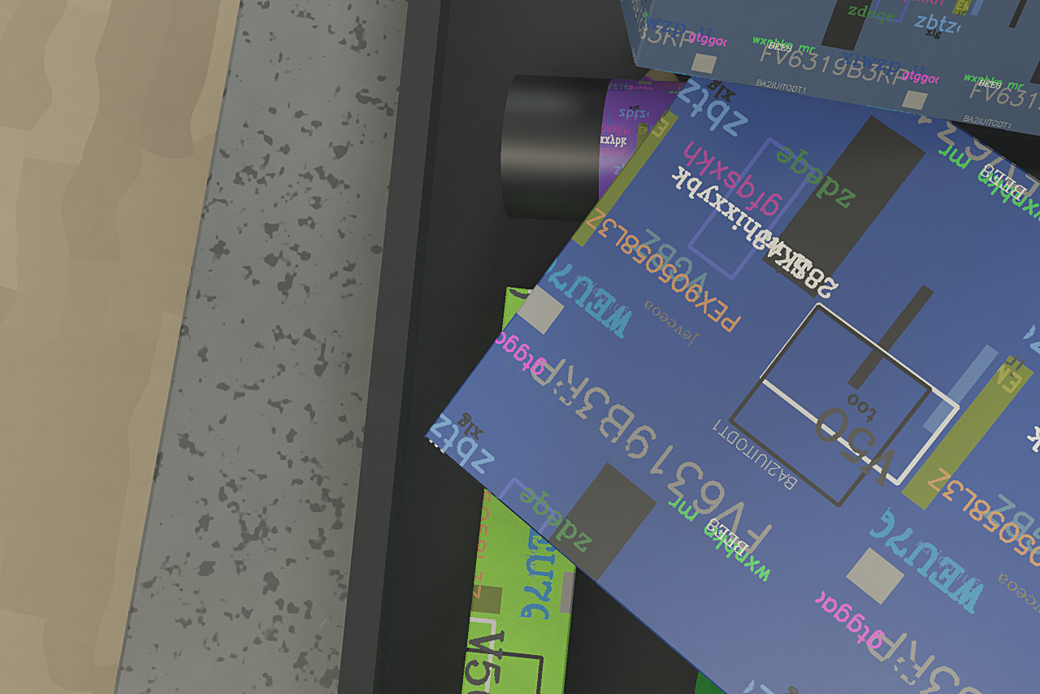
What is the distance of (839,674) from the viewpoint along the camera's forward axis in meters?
0.547

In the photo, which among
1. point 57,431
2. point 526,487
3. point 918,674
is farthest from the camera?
point 57,431

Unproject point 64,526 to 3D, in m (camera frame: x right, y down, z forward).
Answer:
(-0.444, 0.175, 1.560)

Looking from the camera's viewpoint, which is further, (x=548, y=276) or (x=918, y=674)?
(x=548, y=276)

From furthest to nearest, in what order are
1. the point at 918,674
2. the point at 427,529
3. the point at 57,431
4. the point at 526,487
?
1. the point at 57,431
2. the point at 427,529
3. the point at 526,487
4. the point at 918,674

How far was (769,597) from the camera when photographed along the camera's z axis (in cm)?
55.7

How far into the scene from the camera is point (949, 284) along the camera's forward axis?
548 mm

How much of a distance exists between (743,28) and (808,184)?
0.082 metres

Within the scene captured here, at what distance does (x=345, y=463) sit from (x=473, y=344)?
2.99 inches

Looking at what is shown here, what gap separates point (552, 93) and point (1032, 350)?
22.0 cm

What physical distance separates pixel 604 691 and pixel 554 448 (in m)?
0.142

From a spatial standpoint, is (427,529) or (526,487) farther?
(427,529)

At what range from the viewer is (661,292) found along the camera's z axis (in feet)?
1.904

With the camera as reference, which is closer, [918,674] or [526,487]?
[918,674]

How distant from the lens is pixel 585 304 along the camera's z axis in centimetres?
58.9

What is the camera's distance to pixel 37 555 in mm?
1555

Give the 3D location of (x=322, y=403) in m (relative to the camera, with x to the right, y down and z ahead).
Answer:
(-0.086, 0.025, 0.698)

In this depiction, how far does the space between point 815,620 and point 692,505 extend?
2.28 inches

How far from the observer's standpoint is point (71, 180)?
1619 mm

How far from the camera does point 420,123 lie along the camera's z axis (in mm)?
643

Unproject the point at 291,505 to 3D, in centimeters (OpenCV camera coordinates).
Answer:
(-9.9, 6.8, 69.0)

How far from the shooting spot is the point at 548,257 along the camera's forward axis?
708mm

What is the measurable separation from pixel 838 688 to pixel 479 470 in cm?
15.1
